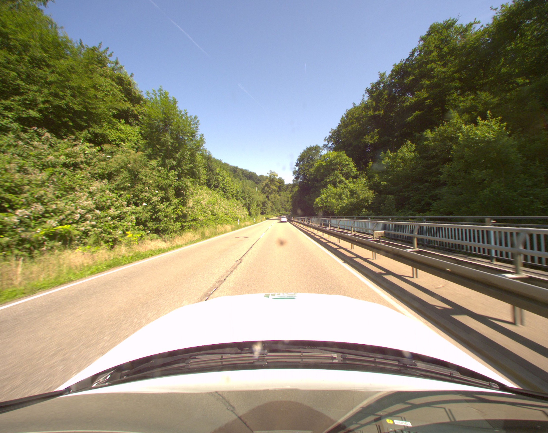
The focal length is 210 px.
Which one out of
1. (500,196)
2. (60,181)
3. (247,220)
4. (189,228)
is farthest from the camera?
(247,220)

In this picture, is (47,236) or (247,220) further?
(247,220)

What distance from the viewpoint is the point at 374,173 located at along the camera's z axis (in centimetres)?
3535

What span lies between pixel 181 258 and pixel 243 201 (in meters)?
34.0

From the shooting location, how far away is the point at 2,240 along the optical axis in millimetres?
5309

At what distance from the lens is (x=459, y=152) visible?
12.0m

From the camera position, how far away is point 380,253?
542cm

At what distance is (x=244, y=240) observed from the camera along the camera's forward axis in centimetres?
1366

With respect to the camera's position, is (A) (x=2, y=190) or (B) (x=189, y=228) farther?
(B) (x=189, y=228)

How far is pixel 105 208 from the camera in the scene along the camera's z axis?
9049 millimetres

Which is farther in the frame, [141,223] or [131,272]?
[141,223]

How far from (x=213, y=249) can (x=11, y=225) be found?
20.5 ft

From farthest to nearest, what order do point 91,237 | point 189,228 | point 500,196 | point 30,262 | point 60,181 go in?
point 189,228 → point 500,196 → point 60,181 → point 91,237 → point 30,262

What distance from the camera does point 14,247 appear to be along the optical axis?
5762mm

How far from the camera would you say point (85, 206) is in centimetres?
738

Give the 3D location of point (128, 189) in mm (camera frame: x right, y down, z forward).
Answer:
(-7825, -1311, 10727)

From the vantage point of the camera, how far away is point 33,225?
624 centimetres

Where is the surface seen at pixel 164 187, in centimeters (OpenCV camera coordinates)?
(-609, -149, 1103)

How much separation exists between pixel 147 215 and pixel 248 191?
116ft

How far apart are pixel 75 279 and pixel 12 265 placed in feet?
4.05

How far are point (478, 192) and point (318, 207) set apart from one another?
27.0m

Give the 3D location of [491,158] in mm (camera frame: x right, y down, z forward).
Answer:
(11374, -2966, 10924)

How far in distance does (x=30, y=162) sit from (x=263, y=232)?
49.6 feet
